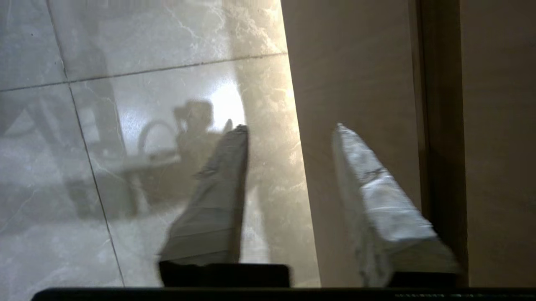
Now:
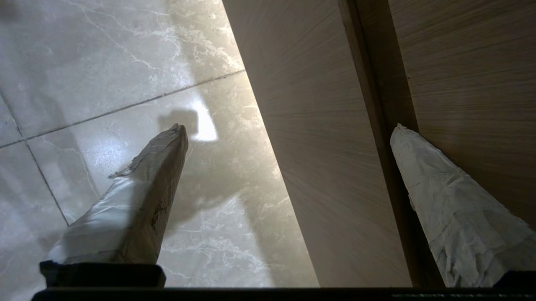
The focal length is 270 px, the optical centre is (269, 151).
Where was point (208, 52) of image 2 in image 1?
[249, 31]
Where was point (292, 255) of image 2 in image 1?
[293, 241]
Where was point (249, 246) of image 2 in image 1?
[254, 224]
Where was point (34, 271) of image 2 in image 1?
[54, 205]
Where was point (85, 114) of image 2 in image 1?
[126, 68]
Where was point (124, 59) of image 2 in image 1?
[171, 24]
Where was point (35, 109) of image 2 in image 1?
[82, 55]
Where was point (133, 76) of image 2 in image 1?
[176, 41]
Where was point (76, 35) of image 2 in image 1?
out of view
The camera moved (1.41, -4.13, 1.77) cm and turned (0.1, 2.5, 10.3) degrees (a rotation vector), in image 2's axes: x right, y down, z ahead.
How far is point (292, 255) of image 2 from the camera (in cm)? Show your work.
In image 1: (293, 241)
Lens distortion: small
With the camera's turn undone = (293, 241) rotated by (-0.1, -2.5, -10.3) degrees = (297, 236)
Disparity in y = 236 − 255 = -19 px
Pixels from centre = 236 − 151 = 85 px
Depth = (focal length × move down − pixels from centre × move ahead) / disparity = (270 × (-4.13) − 85 × 1.77) / (-19) = (-1115.1 − 150.45) / (-19) = -1265.55 / (-19) = 66.6 cm
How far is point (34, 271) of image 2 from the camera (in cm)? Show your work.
In image 1: (54, 205)
Lens distortion: small
With the camera's turn undone = (54, 205) rotated by (-0.1, -2.5, -10.3) degrees = (48, 247)
Disparity in y = 247 − 271 = -24 px
Pixels from centre = 247 − 151 = 96 px
Depth = (focal length × move down − pixels from centre × move ahead) / disparity = (270 × (-4.13) − 96 × 1.77) / (-24) = (-1115.1 − 169.92) / (-24) = -1285.02 / (-24) = 53.5 cm
